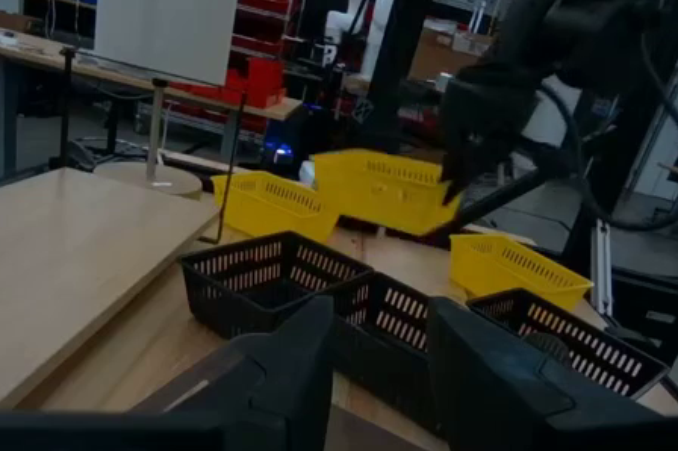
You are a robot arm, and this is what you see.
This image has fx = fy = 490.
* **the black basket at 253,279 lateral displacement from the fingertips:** 10.5 cm left
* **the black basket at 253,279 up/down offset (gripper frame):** 16.0 cm down
